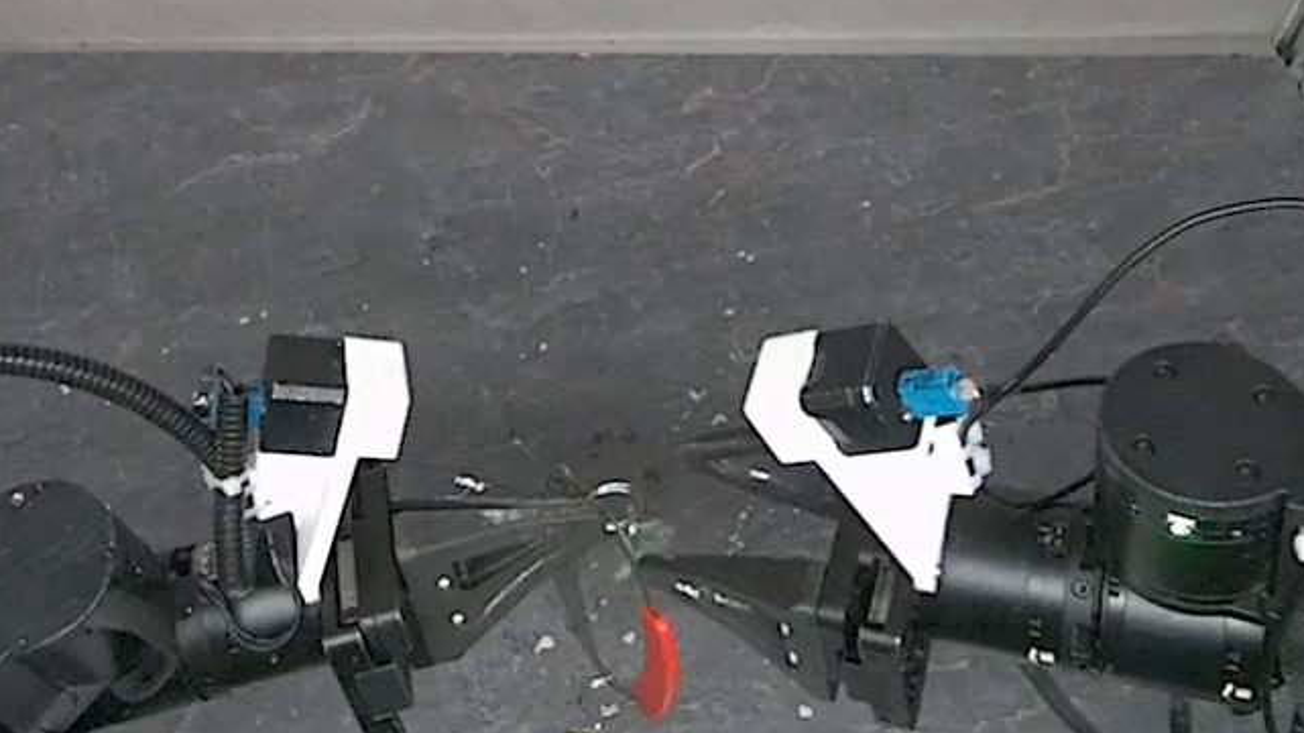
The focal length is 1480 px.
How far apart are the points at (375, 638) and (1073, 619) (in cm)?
22.8
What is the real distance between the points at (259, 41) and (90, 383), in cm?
82.4
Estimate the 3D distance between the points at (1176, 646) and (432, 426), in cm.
61.2
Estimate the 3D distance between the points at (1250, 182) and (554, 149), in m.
0.540
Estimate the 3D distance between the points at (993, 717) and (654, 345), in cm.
32.5
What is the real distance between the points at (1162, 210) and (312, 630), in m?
0.839
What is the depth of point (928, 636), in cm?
50.0
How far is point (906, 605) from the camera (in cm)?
47.1
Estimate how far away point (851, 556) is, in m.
0.487
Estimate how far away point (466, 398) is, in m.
1.023
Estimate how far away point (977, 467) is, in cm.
47.0
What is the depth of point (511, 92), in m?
1.206
